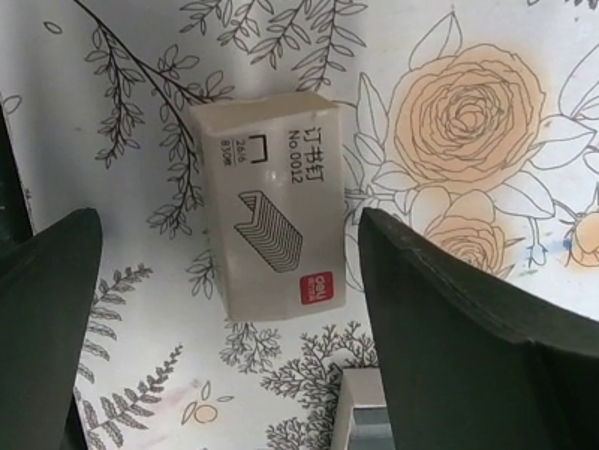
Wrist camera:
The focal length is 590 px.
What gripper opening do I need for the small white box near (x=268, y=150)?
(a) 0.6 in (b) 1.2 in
(b)

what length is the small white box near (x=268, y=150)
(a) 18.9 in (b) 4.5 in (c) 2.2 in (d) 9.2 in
(c)

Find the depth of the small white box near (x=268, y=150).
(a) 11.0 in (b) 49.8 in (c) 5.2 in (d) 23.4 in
(c)

